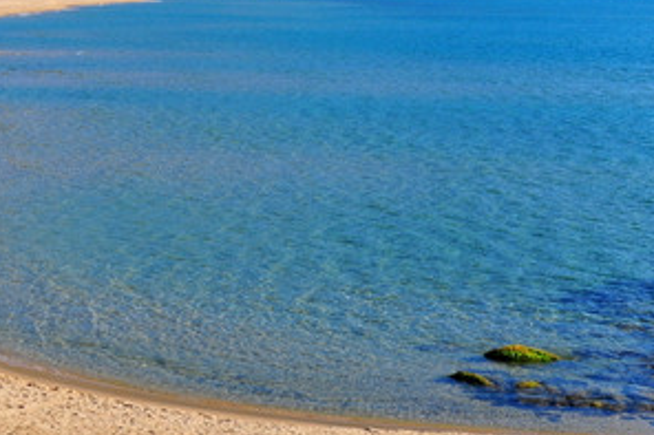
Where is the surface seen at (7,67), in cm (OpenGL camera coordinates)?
(-1696, 796, -5941)

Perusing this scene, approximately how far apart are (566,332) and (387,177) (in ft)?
46.1

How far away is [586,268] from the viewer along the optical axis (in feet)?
81.8

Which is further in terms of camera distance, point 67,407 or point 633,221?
point 633,221

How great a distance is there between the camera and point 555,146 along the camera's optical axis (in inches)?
1631

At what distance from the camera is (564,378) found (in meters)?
18.6

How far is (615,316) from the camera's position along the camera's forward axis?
71.6 feet

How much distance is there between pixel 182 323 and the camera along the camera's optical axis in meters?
20.6

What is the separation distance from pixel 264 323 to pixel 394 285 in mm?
3527

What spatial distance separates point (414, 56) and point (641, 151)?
126 ft

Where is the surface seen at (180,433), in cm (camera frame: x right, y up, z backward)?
(-196, -286, -1537)

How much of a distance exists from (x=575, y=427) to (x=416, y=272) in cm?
772

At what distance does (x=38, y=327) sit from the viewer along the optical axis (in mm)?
20020

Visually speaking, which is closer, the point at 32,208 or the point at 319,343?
the point at 319,343

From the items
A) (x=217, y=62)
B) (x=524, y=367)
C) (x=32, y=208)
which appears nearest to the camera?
(x=524, y=367)

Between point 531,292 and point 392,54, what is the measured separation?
2265 inches

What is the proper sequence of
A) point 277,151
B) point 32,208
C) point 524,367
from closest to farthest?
point 524,367, point 32,208, point 277,151

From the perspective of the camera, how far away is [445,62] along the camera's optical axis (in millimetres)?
74226

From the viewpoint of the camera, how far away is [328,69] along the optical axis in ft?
218

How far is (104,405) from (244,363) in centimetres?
299

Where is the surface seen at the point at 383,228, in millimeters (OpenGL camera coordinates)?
(1343, -248, -27866)

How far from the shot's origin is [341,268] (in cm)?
2425

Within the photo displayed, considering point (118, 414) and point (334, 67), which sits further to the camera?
point (334, 67)
